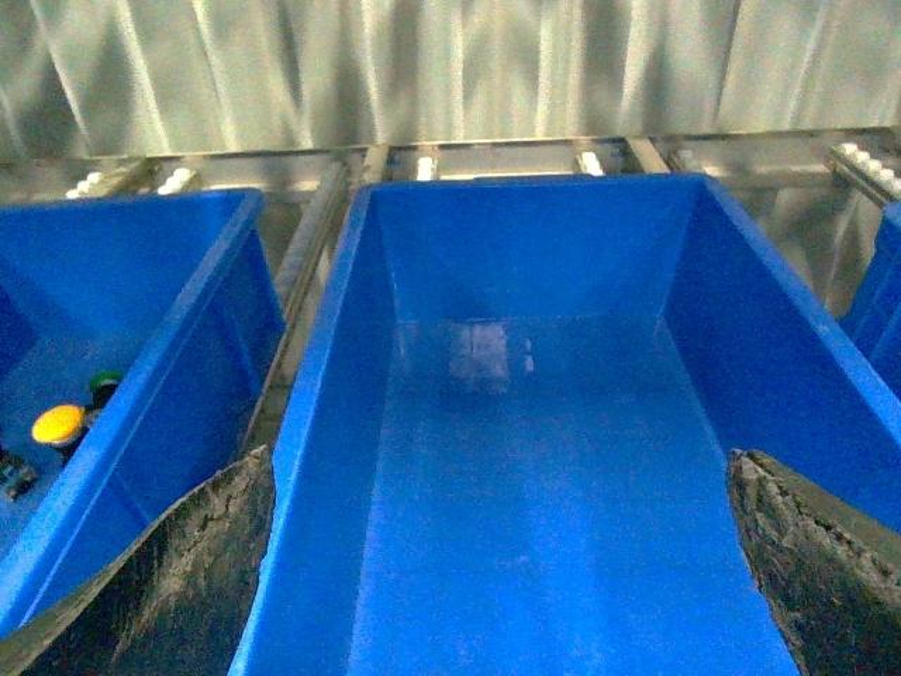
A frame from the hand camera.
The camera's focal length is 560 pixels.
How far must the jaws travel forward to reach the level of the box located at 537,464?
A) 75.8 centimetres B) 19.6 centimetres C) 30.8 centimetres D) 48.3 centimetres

C) 30.8 centimetres

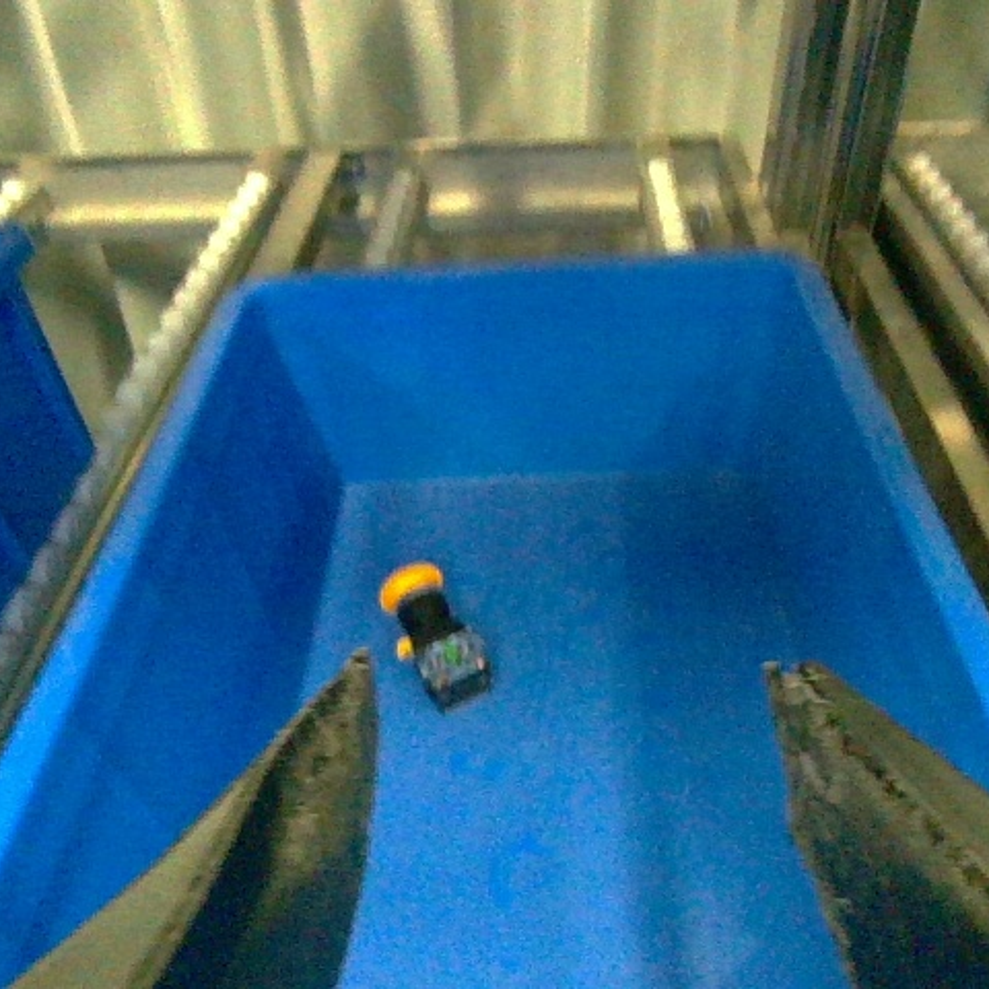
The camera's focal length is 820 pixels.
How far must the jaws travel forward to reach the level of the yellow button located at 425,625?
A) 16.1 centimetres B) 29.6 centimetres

B) 29.6 centimetres

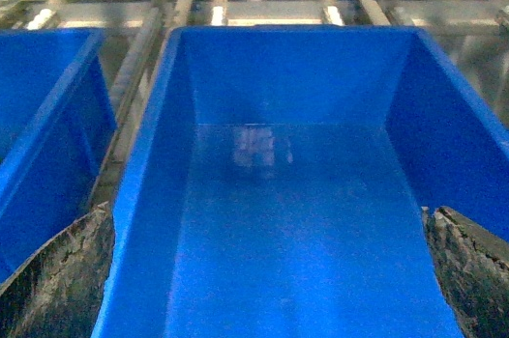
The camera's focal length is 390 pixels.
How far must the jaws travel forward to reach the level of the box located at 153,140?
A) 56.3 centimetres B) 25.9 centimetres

B) 25.9 centimetres

